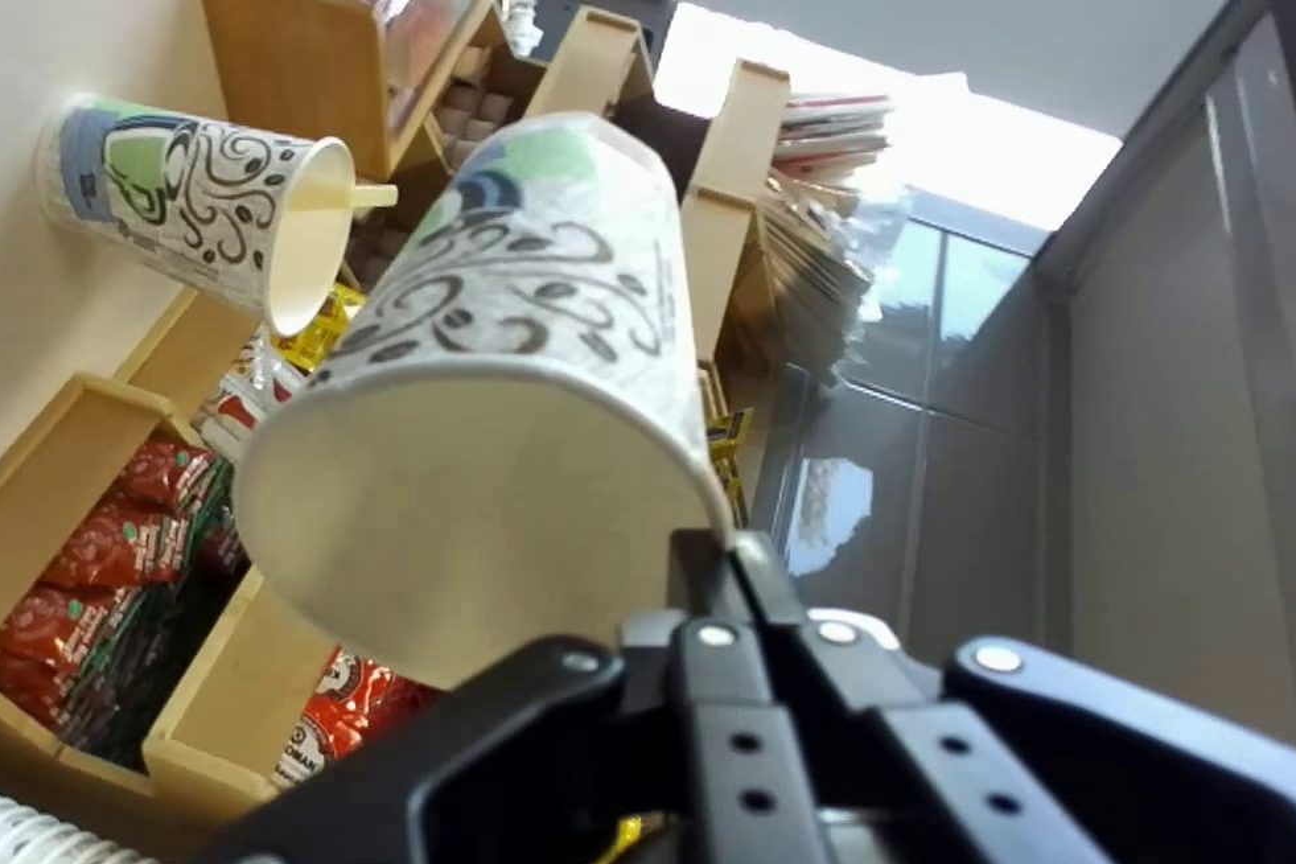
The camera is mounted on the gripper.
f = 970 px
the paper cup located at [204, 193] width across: 6.6 centimetres.
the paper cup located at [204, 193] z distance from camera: 38.7 centimetres.
